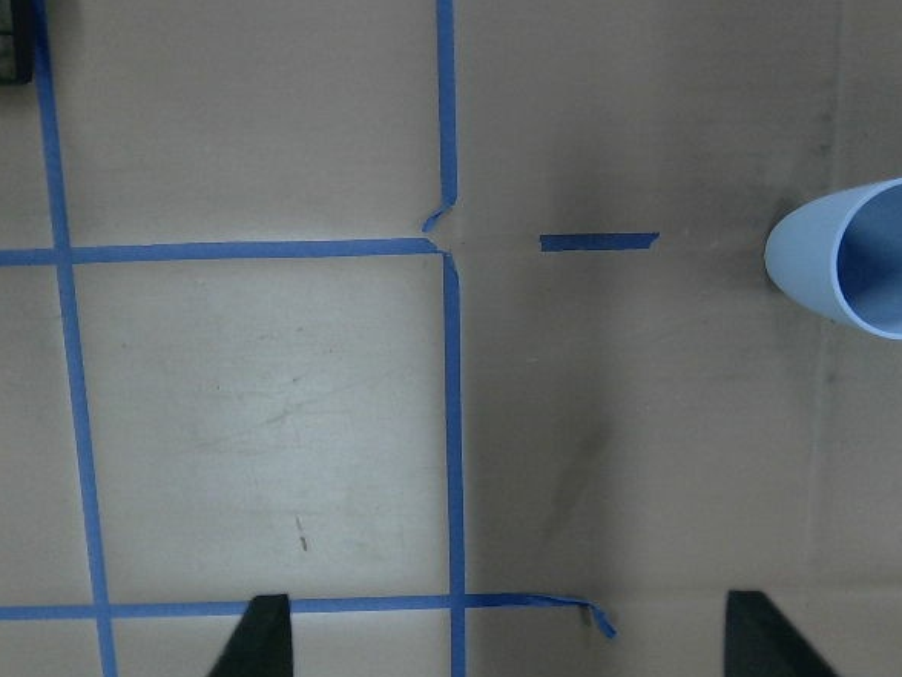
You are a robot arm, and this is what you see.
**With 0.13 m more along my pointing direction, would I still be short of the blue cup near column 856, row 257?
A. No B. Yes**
B

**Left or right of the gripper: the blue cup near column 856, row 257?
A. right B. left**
A

